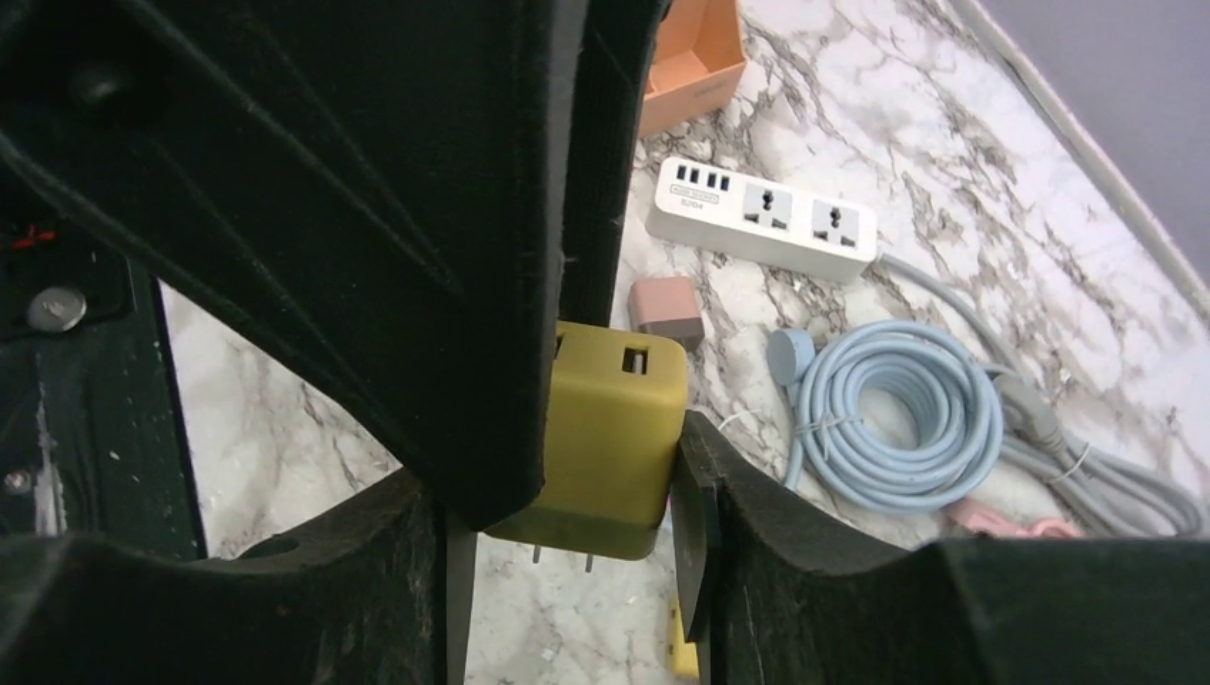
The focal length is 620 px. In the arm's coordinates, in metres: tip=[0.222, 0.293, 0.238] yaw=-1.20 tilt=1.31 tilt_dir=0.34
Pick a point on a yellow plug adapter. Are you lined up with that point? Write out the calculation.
Yellow plug adapter: pixel (619, 377)
Spot straight below the gripper: (581, 422)
Offset right in the image ≈ 0.004 m
Offset up in the image ≈ -0.001 m
Image right, in the arm's axes = (cos(yaw), sin(yaw)) = (cos(-1.20), sin(-1.20)) = (0.362, -0.932)
Image up, in the arm's axes = (-sin(yaw), cos(yaw)) = (0.932, 0.362)
Move = offset right × image right + offset up × image up = 0.004 × (0.362, -0.932) + (-0.001) × (0.932, 0.362) = (0.001, -0.004) m
Goal = tip + move = (0.222, 0.293) + (0.001, -0.004) = (0.223, 0.289) m
Distance to move = √(0.001² + (-0.004)²) = 0.004 m
Lined up (within 0.02 m)? 0.004 < 0.02, so yes
